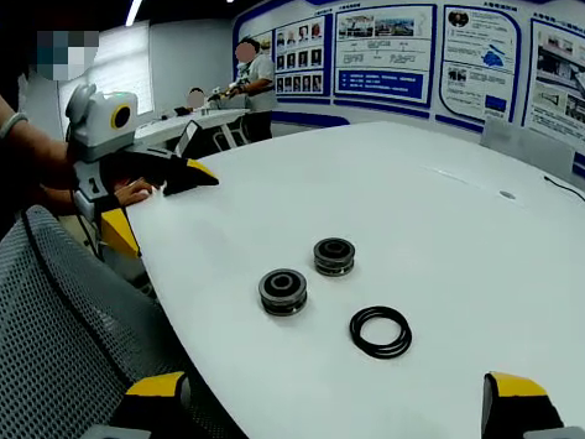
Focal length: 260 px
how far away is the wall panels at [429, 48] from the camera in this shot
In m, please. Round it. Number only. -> 1.7
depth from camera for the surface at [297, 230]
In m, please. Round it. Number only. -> 0.3
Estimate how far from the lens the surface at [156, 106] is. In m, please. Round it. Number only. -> 3.8
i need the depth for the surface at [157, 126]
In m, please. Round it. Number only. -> 2.1
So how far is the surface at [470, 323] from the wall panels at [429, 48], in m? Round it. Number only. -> 2.4
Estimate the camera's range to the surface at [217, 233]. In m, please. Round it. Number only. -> 0.3
